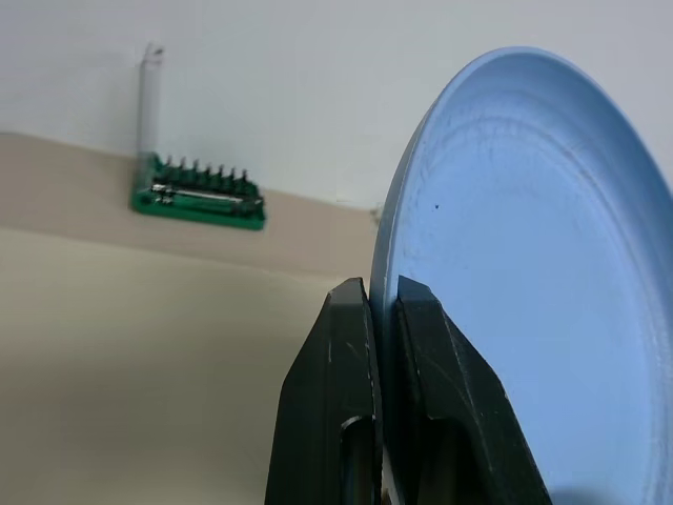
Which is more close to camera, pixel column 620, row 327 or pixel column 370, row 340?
Going with pixel column 370, row 340.
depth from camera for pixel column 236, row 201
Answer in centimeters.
Estimated at 52.2 cm.
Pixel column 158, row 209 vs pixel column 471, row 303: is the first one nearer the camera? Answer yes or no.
no
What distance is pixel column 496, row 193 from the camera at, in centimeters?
15.1 cm, roughly.
